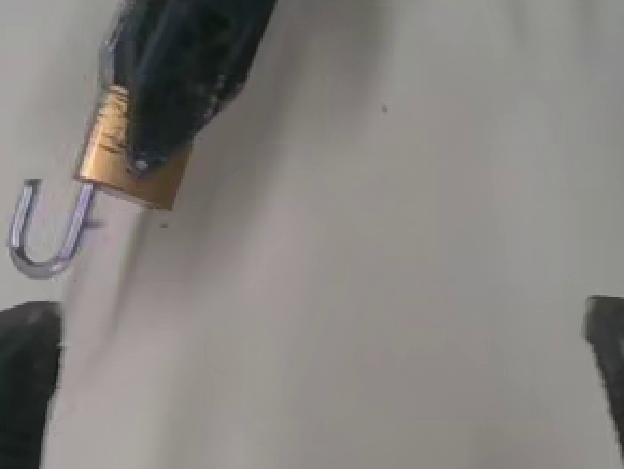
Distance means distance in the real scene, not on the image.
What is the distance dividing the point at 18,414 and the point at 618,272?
16.4 centimetres

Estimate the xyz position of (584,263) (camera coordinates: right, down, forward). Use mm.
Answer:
(67, 7, 215)

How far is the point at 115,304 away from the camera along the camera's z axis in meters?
0.227

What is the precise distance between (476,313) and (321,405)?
4.4 centimetres

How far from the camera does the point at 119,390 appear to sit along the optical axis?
0.212 meters

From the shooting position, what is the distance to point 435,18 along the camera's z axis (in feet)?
0.902

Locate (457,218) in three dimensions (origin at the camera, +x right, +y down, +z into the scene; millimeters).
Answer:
(38, -4, 228)

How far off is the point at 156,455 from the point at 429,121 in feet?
0.396

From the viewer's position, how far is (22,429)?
0.283 ft

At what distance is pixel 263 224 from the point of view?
0.236 meters

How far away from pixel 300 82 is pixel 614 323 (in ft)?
0.592

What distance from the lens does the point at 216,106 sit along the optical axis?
17.9cm

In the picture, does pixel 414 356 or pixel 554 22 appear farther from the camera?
pixel 554 22

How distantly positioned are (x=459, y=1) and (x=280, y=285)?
0.386ft

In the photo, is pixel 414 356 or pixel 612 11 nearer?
pixel 414 356

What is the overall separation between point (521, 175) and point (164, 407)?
112mm

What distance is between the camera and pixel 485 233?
22.4 centimetres

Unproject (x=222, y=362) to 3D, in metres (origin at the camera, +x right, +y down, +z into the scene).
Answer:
(-0.023, 0.032, 0.212)

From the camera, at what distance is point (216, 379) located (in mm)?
209

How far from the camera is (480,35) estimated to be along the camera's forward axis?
0.876 feet
